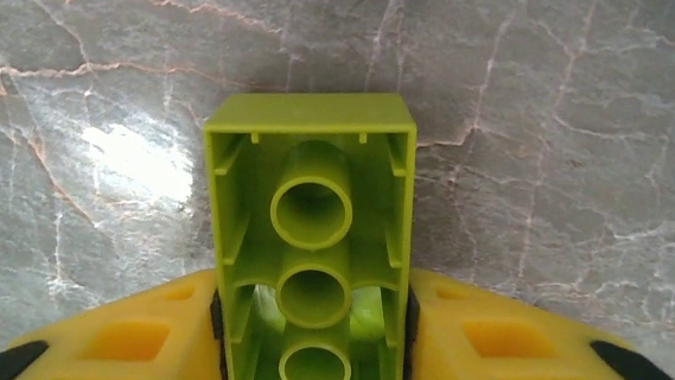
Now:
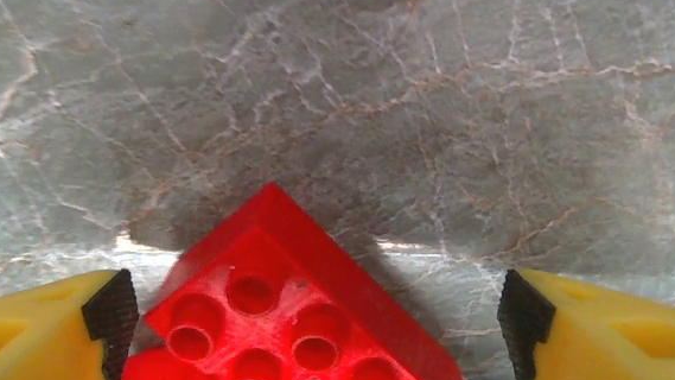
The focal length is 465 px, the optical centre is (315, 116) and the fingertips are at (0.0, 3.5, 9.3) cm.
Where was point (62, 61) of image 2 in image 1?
[491, 152]
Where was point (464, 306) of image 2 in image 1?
out of view
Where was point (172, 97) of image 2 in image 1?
[550, 236]
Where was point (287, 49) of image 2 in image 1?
[670, 260]
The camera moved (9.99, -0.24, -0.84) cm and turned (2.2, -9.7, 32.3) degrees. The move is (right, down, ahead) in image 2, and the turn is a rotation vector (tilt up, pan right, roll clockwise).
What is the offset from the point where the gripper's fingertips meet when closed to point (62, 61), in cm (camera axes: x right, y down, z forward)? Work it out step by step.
Same point in image 1: (491, 152)
Lens distortion: small
With the camera's turn undone = (491, 152) rotated by (-2.2, 9.7, -32.3) degrees = (580, 42)
Parallax in x = 580 - 62 = 518 px
Pixels from centre = 580 - 315 = 265 px
Depth = (focal length * move right - pixels from centre * move ahead) / parallax = (465 * 9.99 - 265 * (-0.84)) / 518 = (4645.35 - (-222.6)) / 518 = 4867.95 / 518 = 9.4 cm
Right of the camera = (x - centre x) * depth / focal length = (62 - 315) * 9.4 / 465 = -5.1 cm
Down from the camera = (y - centre y) * depth / focal length = (61 - 116) * 9.4 / 465 = -1.1 cm
Offset = (right, down, depth) - fingertips = (-5.1, -1.1, 9.4) - (0.0, 3.5, 9.3) = (-5.1, -4.6, 0.1) cm
Between the fingers? no
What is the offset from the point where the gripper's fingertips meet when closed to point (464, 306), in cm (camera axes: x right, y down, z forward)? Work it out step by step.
Same point in image 1: out of view, so can't triangulate
Estimated depth ≈ 10.5 cm
Right of the camera = (x - centre x) * depth / focal length = (464 - 315) * 10.5 / 465 = 3.4 cm
Down from the camera = (y - centre y) * depth / focal length = (306 - 116) * 10.5 / 465 = 4.3 cm
Offset = (right, down, depth) - fingertips = (3.4, 4.3, 10.5) - (0.0, 3.5, 9.3) = (3.4, 0.8, 1.2) cm
Between the fingers? maybe
